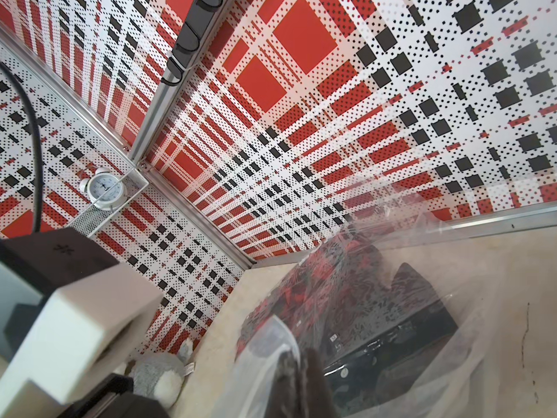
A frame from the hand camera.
Operator: Report the depth value at the surface at column 153, row 118. Roughly is fine.
Robot: Approx. 635 millimeters.
Operator: Depth estimate for the surface at column 207, row 389, please. Roughly is fine.
Robot: Approx. 628 millimeters.
Operator: What's the depth to the surface at column 237, row 228? Roughly is fine.
Robot: Approx. 887 millimeters.
Operator: Distance of the surface at column 202, row 297 from the lens? Roughly is fine.
Robot: Approx. 901 millimeters.
